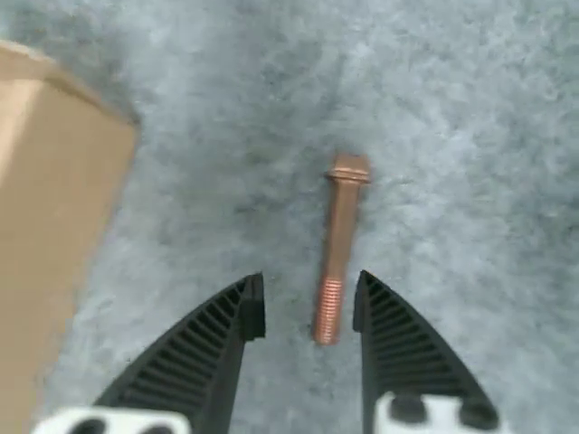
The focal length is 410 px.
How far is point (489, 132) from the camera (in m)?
0.17
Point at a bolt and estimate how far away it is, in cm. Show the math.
Position in the image: (342, 245)
Endpoints: (332, 344), (350, 154)
Size in pixels = √((350 - 332)² + (344 - 154)²) = 191 px
True size ≈ 7.5 cm
Distance = focal length · true size / size in pixels = 410 · 7.5 / 191 = 16.1 cm
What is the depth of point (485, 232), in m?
0.17
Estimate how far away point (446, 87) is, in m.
0.17
